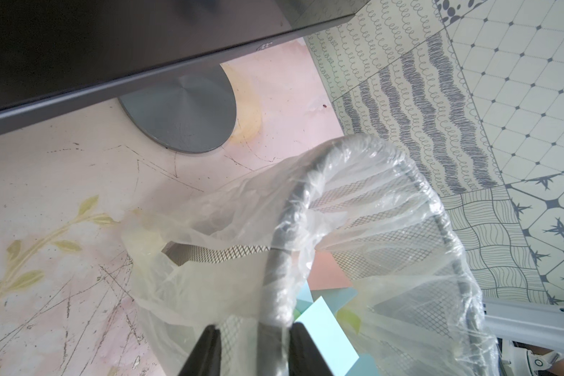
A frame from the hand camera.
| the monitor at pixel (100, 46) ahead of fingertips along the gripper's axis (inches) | 3 |
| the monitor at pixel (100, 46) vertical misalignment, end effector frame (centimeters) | up: 10 |
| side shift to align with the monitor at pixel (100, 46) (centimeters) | left: 7 |
